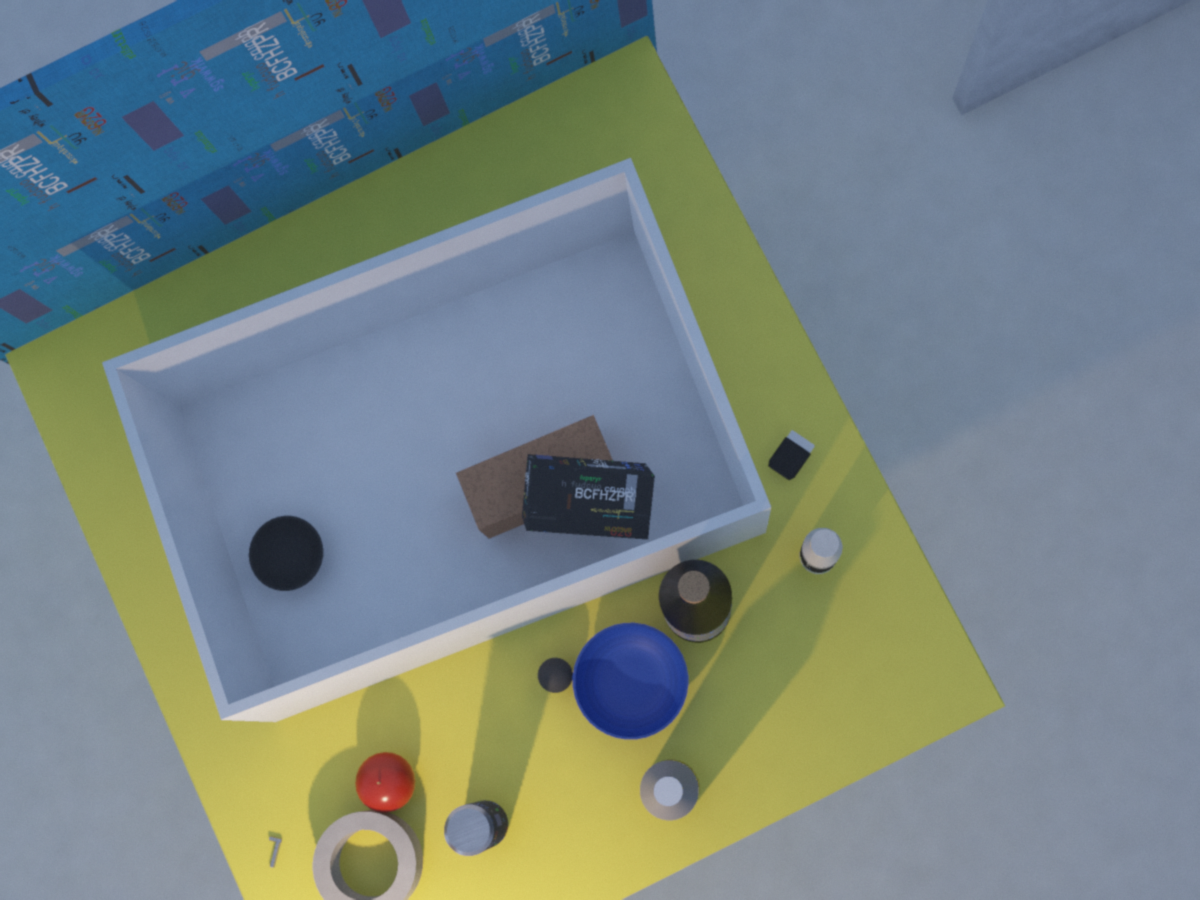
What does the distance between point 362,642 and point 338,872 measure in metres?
0.257

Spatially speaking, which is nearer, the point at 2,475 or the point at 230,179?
the point at 230,179

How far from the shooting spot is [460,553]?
1991 mm

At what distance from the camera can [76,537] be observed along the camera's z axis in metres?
2.855

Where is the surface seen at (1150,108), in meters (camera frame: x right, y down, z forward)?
(0.907, -0.563, 2.849)

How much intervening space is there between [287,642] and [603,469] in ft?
1.443

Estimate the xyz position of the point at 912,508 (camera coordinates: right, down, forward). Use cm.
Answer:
(50.0, 9.4, 276.8)

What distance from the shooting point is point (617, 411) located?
2006 mm

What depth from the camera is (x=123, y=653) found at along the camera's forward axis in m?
2.817

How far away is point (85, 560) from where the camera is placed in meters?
2.847

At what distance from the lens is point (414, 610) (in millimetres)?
1984

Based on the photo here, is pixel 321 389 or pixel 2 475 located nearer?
pixel 321 389

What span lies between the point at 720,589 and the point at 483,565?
0.346 m

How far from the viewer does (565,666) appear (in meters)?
1.933

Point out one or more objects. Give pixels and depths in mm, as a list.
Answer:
- box (587, 497): 1830 mm

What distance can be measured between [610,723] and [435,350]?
1.576 feet

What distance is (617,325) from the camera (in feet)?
6.637
